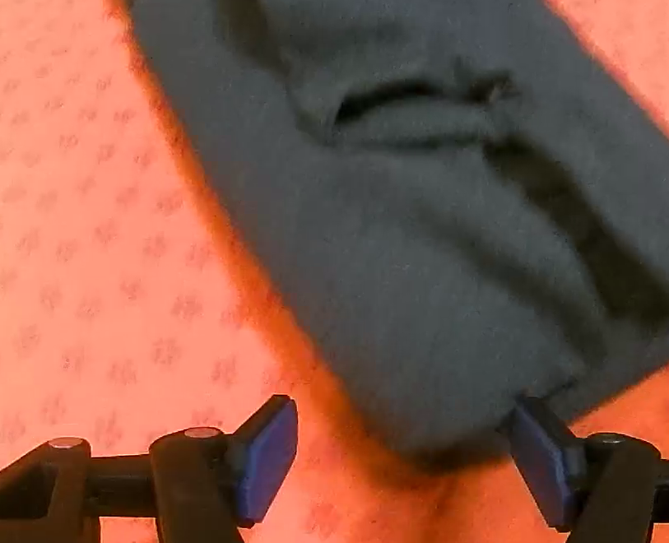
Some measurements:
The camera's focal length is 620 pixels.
In this image, the depth of the surface at (318,193) is roughly 22 cm.
For the surface at (579,31) versus the surface at (17,110), the deeper object is the surface at (579,31).
The surface at (83,184) has a depth from the camera of 25 cm.
The camera depth at the surface at (229,234) is 23 cm.
